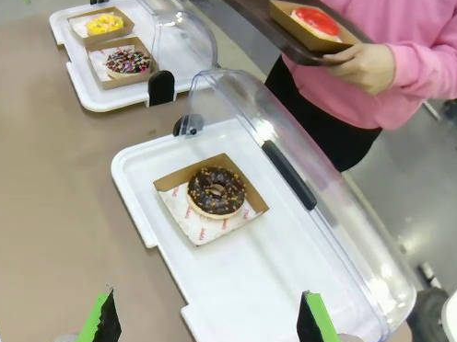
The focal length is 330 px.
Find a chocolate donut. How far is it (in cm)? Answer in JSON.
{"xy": [216, 191], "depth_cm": 52.5}
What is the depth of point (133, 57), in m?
0.656
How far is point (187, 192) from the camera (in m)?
0.523
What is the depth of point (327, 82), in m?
0.684
